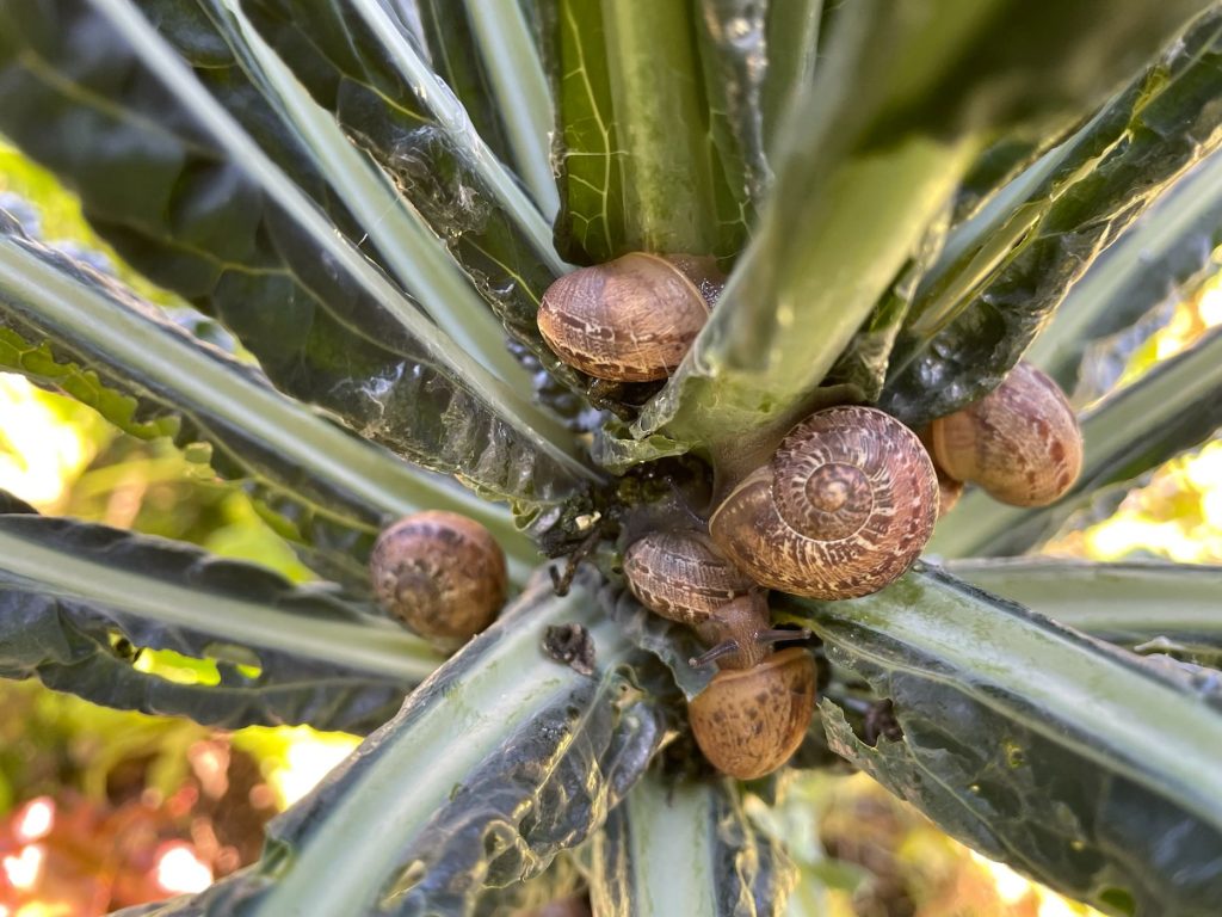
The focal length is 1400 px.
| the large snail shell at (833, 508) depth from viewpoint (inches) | 7.1 |
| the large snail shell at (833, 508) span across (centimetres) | 2.9 |
